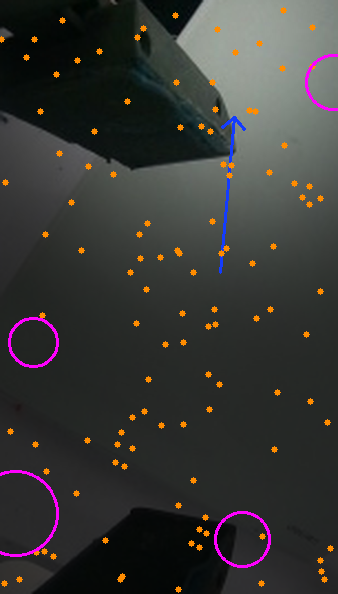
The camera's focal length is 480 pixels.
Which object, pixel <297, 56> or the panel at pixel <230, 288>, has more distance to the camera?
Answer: panel at pixel <230, 288>
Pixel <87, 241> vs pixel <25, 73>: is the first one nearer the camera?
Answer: No
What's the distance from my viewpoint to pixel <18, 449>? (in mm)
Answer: 194
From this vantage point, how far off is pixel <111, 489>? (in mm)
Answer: 209
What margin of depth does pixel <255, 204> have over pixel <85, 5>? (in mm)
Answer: 88
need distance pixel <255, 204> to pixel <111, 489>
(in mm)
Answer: 137
